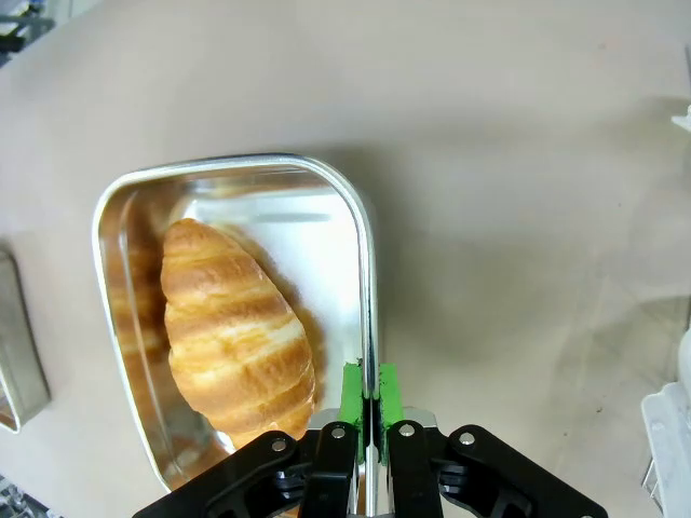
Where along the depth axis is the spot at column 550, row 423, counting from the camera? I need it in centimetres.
It's 20.0 centimetres away.
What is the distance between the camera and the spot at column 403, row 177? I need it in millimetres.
190 millimetres, roughly.
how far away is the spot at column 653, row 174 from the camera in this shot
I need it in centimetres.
Its depth is about 15.8 centimetres.
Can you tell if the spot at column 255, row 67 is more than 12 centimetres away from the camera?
Yep.
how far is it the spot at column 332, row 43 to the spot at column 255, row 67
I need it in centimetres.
Roughly 4.5 centimetres in a straight line.
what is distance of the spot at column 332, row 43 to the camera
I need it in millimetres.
Somewhere near 182 millimetres.
